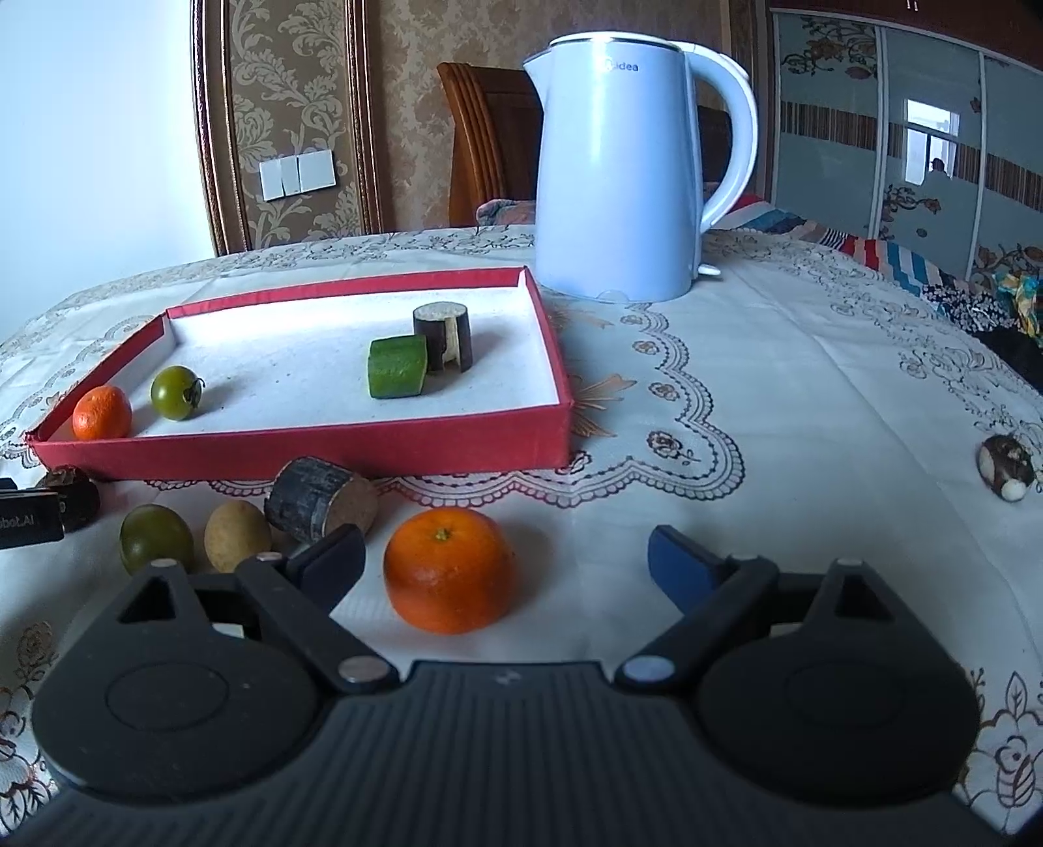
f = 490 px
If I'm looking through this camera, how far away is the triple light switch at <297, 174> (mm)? Around 935 millimeters.
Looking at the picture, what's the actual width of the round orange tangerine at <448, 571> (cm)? Around 4.1 centimeters.
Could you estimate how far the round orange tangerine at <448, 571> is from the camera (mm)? Around 135 millimeters.
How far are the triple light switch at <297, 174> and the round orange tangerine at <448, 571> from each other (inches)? Around 42.8 inches.
